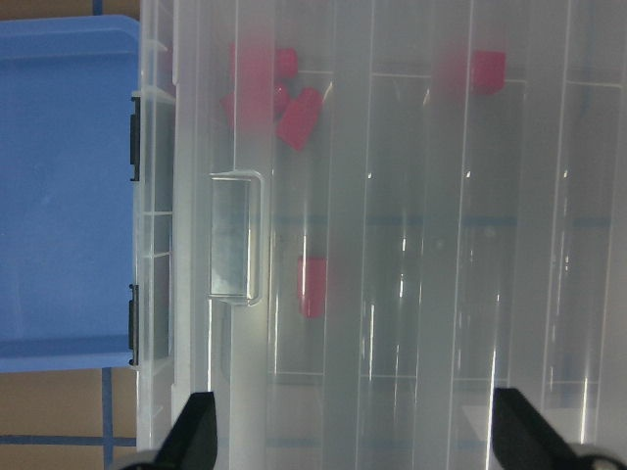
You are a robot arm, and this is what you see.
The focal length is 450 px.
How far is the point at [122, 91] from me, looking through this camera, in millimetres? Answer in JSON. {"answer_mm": 448}
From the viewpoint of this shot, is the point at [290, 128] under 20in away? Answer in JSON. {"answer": true}
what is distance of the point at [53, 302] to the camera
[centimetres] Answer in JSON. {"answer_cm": 46.3}
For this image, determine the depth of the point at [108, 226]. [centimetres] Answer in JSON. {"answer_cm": 45.8}
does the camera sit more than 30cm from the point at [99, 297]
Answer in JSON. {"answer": true}
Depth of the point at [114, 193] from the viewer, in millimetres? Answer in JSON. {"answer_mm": 456}
